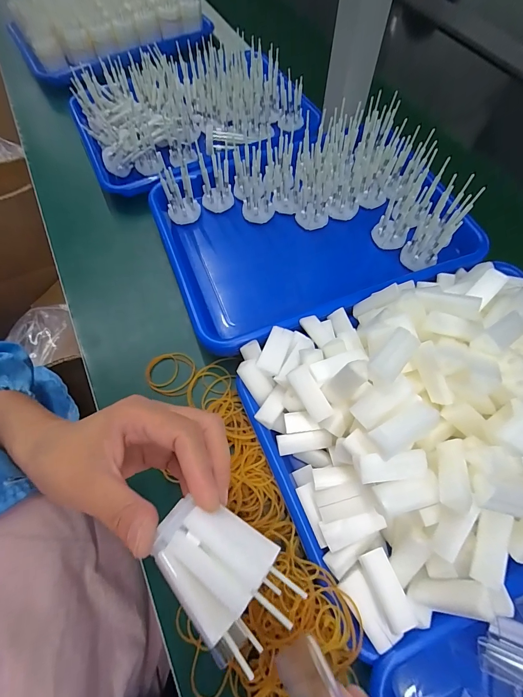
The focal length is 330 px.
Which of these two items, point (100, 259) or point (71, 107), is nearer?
point (100, 259)

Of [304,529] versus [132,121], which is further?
[132,121]

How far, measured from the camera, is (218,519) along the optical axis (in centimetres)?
16.6

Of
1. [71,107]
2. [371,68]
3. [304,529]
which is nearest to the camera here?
[304,529]

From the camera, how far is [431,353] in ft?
0.76

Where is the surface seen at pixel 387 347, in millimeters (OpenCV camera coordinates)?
(88, -1, 231)

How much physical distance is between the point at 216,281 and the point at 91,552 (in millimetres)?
272

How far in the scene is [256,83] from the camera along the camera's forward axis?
487 millimetres

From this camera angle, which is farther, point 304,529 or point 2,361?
point 2,361

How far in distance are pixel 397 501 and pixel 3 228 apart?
0.69m

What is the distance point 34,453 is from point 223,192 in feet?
1.09

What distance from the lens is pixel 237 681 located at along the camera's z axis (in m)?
0.23

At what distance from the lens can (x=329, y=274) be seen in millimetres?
382

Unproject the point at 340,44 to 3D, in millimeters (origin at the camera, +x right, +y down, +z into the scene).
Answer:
(88, -341, 372)

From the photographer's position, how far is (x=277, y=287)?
1.239ft

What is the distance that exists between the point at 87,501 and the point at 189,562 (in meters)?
0.06

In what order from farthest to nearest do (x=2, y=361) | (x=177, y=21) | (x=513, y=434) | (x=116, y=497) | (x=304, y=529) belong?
(x=177, y=21)
(x=2, y=361)
(x=304, y=529)
(x=513, y=434)
(x=116, y=497)

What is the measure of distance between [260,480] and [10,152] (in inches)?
31.03

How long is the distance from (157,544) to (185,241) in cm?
33.4

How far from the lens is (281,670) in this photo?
0.23m

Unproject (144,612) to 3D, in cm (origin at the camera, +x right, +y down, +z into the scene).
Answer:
(-10.1, 22.8, 28.6)

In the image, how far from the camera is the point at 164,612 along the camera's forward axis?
0.839 feet

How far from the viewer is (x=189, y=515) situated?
0.532 ft
